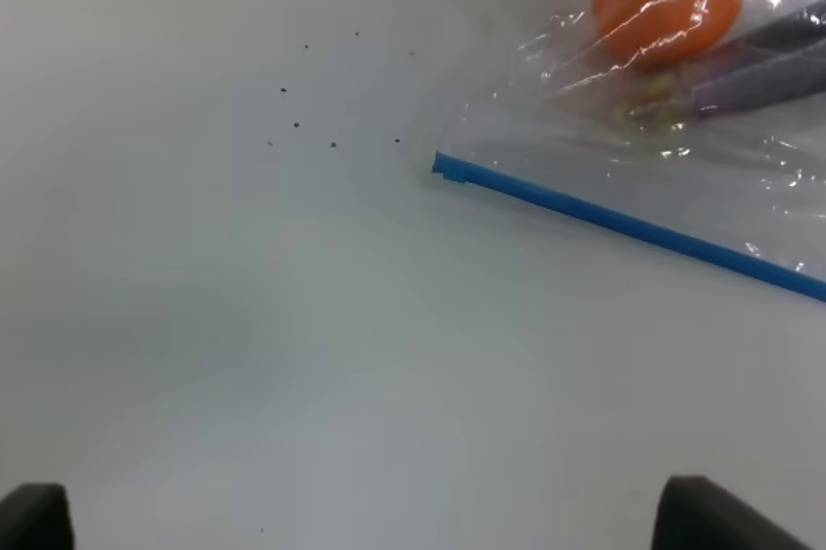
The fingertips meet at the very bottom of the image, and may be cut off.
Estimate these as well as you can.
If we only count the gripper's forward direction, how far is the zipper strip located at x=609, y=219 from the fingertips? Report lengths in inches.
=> ~14.0 in
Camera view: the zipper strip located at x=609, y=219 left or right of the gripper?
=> right
